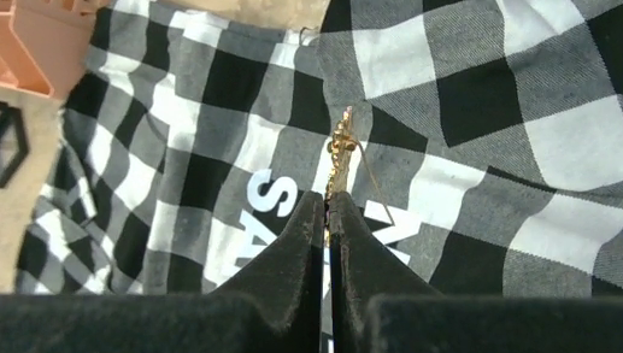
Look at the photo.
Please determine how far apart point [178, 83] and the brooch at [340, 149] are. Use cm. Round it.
24 centimeters.
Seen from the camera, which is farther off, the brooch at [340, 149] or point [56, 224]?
Point [56, 224].
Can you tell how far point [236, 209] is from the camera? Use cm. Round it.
35 centimeters.
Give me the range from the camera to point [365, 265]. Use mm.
91 millimeters.
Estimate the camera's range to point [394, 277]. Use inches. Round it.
3 inches.
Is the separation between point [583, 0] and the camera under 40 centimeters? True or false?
True.
